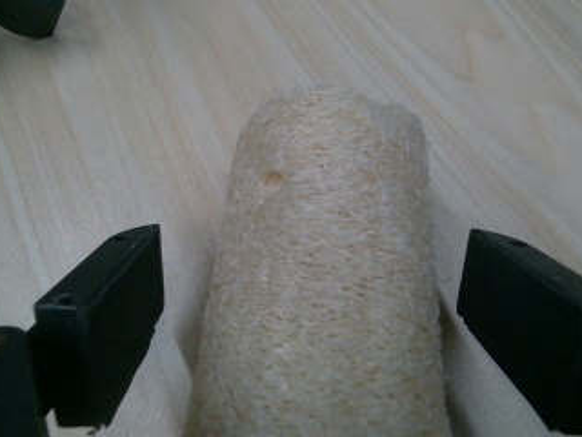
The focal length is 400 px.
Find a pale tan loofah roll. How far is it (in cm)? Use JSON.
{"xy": [319, 363], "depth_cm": 6.2}
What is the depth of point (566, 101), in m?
0.132
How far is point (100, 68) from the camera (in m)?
0.146
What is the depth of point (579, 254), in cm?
11.3
